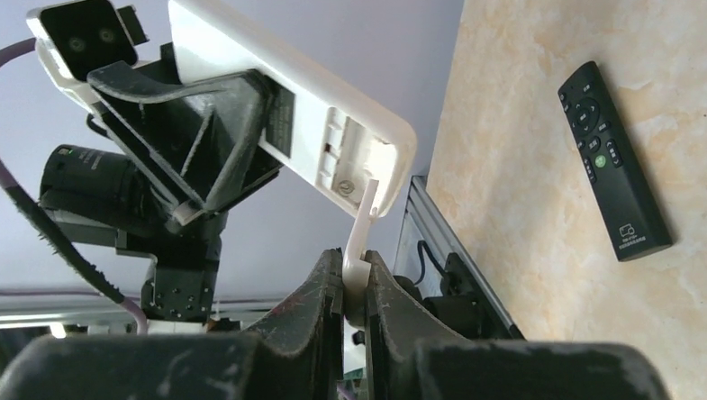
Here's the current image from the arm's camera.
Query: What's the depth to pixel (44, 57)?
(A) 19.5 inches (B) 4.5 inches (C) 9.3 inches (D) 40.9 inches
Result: C
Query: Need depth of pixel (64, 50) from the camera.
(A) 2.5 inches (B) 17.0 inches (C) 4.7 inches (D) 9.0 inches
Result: D
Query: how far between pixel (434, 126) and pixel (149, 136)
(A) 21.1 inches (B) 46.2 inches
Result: A
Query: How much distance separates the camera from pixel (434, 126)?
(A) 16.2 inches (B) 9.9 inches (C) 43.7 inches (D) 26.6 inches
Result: D
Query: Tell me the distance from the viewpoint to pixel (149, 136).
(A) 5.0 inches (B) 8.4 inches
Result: B
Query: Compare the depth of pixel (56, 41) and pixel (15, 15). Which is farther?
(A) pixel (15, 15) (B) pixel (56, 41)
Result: A
